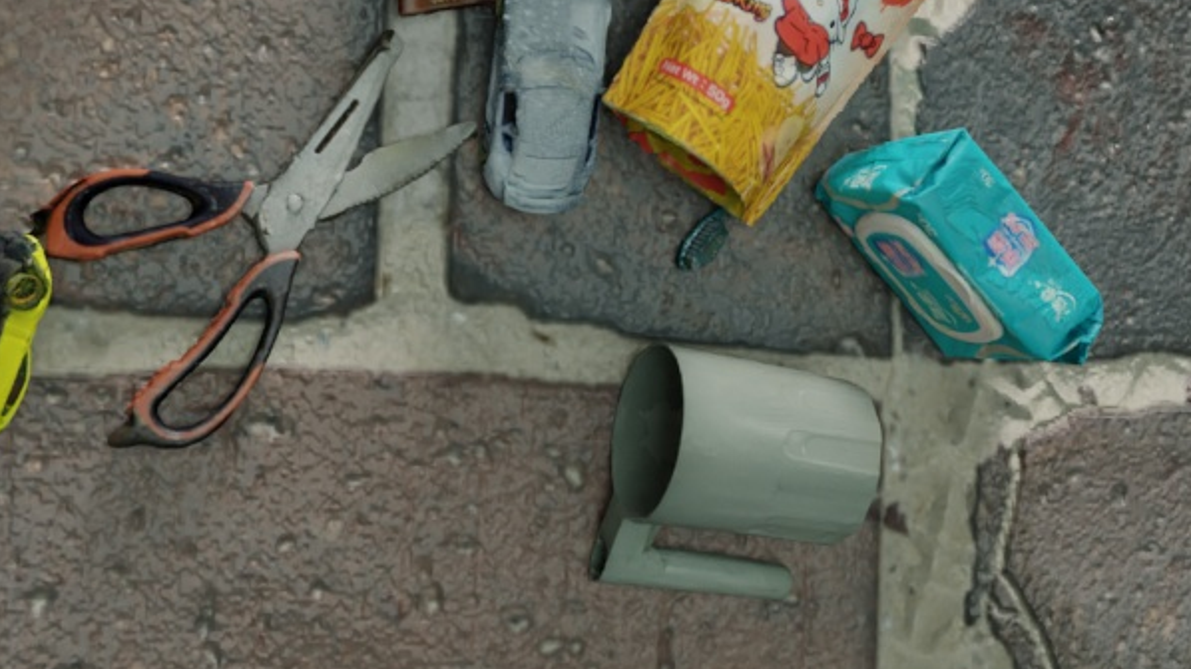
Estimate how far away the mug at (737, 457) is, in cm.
86.4
